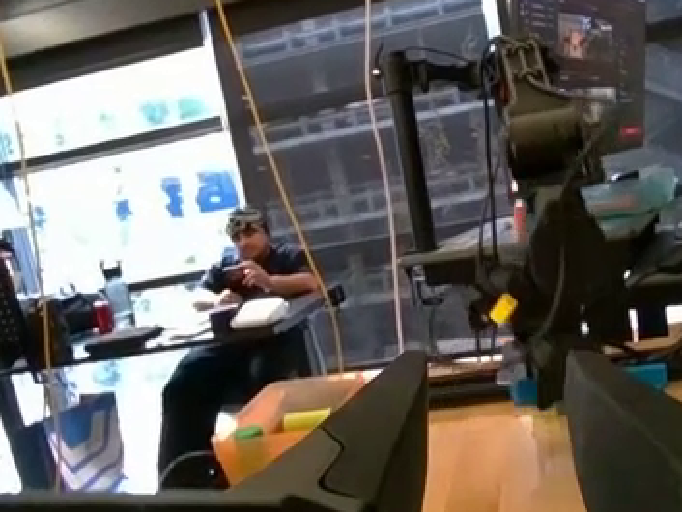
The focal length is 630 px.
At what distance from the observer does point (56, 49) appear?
3563mm

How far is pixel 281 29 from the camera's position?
333.4 cm

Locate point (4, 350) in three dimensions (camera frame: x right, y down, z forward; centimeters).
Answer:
(-114.4, 32.8, 230.7)

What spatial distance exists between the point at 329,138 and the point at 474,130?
30.74 inches

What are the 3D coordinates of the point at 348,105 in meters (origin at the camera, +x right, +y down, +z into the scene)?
(0.050, -0.787, 3.321)

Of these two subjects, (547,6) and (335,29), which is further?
(335,29)

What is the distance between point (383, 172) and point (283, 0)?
101.1cm

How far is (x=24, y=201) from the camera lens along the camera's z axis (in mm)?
3619

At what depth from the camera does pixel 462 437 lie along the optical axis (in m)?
0.66

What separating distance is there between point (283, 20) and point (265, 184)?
0.85 m

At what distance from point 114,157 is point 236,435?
3.24 m

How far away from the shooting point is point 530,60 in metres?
0.63

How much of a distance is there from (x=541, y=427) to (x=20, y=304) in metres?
2.10

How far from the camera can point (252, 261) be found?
8.948 ft

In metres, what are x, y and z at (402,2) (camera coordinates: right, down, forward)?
(0.319, -1.278, 3.178)

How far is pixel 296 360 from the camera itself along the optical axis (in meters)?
2.54

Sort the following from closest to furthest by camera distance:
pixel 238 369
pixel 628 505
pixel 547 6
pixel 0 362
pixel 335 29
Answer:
pixel 628 505 → pixel 547 6 → pixel 0 362 → pixel 238 369 → pixel 335 29

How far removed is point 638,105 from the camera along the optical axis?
1378 millimetres

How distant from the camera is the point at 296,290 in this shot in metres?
2.60

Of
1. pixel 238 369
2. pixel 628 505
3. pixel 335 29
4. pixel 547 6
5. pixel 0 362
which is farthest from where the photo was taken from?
pixel 335 29

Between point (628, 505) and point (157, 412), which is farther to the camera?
point (157, 412)

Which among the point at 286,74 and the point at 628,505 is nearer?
the point at 628,505

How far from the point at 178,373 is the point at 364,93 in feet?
5.47
